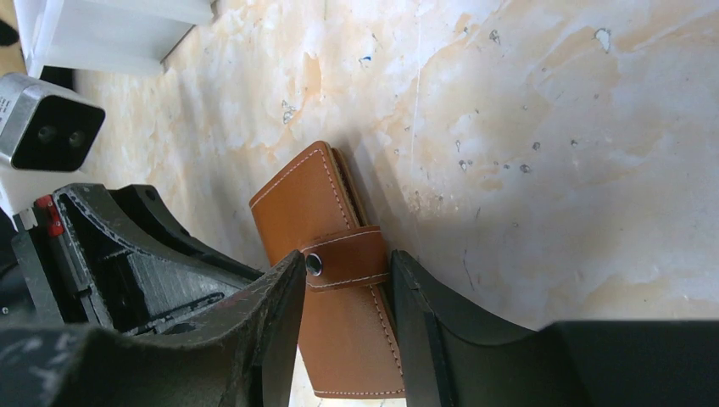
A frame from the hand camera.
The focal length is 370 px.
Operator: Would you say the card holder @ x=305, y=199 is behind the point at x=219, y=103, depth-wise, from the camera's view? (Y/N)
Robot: N
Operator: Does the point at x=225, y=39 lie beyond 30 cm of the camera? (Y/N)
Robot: N
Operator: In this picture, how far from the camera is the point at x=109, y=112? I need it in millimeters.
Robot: about 404 mm
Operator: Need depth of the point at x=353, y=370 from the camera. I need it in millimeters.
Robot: about 158 mm
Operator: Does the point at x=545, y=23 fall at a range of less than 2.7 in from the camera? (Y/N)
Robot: N
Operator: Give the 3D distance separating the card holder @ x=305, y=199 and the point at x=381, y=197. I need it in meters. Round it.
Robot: about 0.03 m
